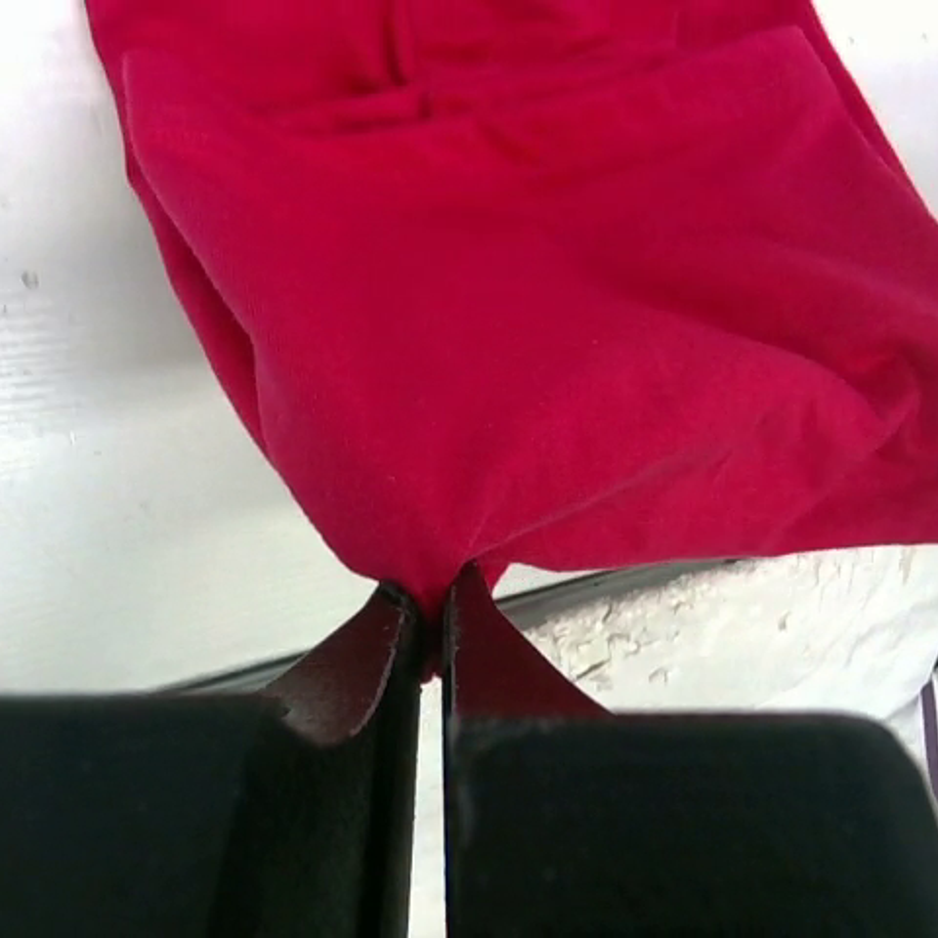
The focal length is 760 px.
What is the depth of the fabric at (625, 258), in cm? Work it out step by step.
Real size ≈ 20.5 cm
Opposite edges: (189, 312), (934, 220)
Apparent size = sqrt((934 - 189)^2 + (312 - 220)^2) = 751 px
Distance = focal length * real size / apparent size = 760 * 20.5 / 751 = 20.7 cm
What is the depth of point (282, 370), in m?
0.17
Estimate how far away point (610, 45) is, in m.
0.24
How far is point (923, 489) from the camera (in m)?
0.20
